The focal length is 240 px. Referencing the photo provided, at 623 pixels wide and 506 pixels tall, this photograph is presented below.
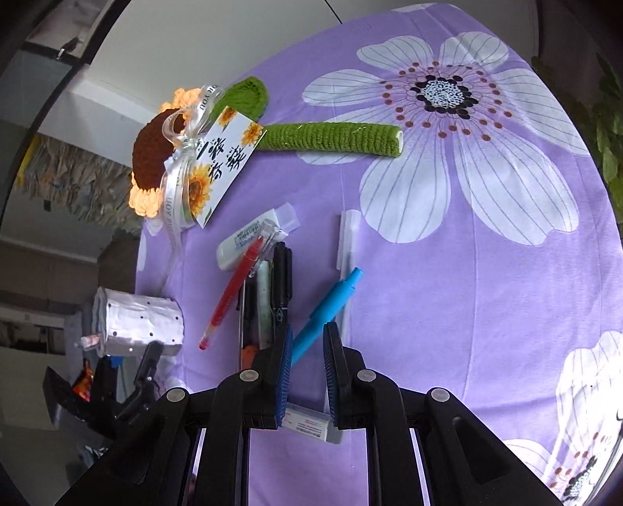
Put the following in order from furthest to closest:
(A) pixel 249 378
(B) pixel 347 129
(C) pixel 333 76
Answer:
(C) pixel 333 76
(B) pixel 347 129
(A) pixel 249 378

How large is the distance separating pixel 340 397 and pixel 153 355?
21.5 centimetres

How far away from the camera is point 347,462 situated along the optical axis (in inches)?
4.70

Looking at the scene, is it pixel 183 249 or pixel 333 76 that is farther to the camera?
pixel 183 249

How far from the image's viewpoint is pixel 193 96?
258mm

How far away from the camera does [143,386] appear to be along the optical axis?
0.546 feet

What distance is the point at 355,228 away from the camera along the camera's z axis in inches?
6.21

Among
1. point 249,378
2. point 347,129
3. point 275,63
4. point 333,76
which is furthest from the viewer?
point 275,63

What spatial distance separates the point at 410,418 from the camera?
0.061m

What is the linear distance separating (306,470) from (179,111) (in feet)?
1.244

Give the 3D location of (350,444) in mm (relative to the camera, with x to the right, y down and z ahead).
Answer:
(27, 127, 123)

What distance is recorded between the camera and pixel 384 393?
0.216 feet

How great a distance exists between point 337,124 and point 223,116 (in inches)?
5.38

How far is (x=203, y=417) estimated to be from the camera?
0.057 metres

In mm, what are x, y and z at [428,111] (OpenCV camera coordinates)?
(88, -108, 145)

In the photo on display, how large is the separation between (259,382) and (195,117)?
0.283 meters

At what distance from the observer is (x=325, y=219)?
0.562 feet

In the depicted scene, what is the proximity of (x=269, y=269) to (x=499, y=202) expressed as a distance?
16.6cm

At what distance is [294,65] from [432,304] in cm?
30.5

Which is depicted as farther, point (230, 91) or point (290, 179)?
point (230, 91)

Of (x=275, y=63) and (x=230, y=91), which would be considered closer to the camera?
(x=230, y=91)

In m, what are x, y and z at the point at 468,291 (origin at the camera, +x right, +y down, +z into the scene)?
(0.087, 0.020, 0.114)

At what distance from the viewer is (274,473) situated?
142 mm
